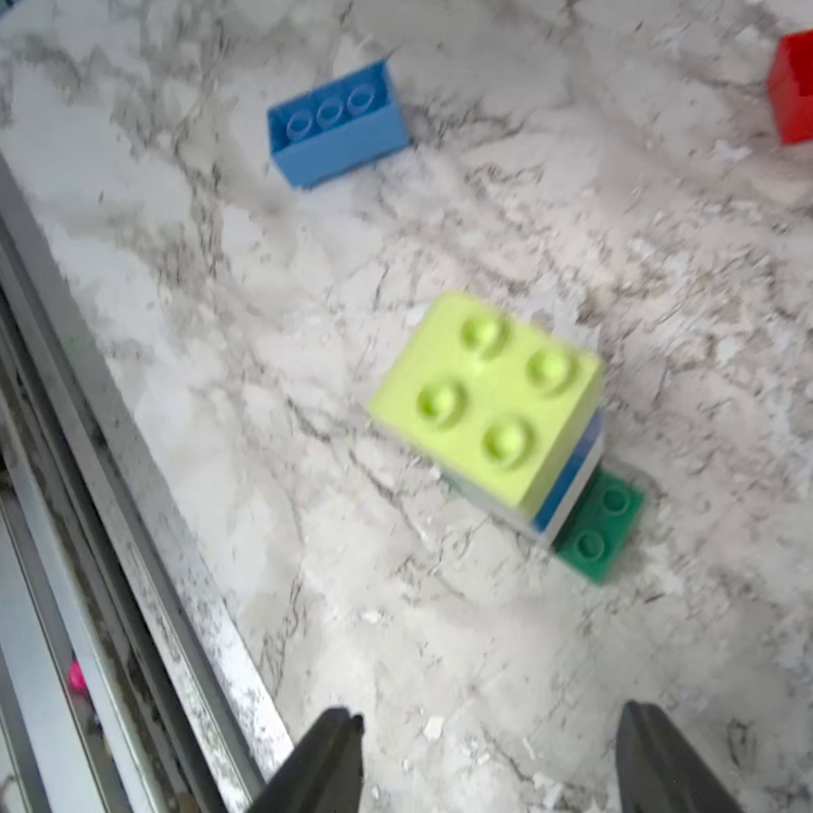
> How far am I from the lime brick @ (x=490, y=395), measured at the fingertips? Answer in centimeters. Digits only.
6.1
